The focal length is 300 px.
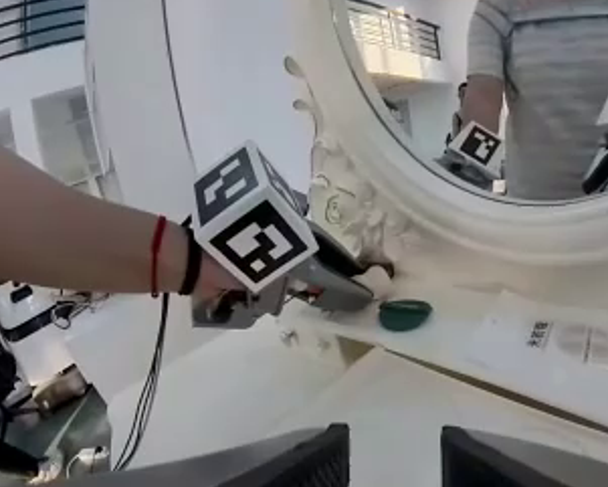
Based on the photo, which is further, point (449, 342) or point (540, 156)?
point (540, 156)

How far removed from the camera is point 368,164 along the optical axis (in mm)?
361

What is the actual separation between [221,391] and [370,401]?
0.280 metres

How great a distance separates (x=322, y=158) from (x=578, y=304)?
37.1 cm

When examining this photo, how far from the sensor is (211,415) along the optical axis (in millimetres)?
377

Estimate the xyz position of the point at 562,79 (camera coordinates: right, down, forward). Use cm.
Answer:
(54.0, -39.3, 48.2)

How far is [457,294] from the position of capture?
298 mm

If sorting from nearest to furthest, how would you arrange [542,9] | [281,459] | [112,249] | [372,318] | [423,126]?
1. [281,459]
2. [112,249]
3. [372,318]
4. [542,9]
5. [423,126]

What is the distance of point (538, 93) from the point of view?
53.5 centimetres

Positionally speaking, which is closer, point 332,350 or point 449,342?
point 449,342

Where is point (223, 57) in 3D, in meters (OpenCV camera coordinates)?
(-0.302, -0.635, 1.015)

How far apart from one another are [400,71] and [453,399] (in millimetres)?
5402

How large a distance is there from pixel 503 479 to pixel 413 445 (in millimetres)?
142

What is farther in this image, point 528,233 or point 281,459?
point 528,233

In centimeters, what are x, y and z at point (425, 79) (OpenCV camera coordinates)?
(191.0, -286.8, 465.1)

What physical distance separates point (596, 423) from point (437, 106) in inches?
210.99

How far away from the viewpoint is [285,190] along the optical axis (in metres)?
0.245

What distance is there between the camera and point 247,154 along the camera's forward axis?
9.17 inches

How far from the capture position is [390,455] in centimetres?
16.9

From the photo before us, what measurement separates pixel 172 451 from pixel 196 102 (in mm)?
1007

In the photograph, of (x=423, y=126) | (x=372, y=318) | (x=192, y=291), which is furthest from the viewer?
(x=423, y=126)

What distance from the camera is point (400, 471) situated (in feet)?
0.508

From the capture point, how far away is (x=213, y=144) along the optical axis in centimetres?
105.7
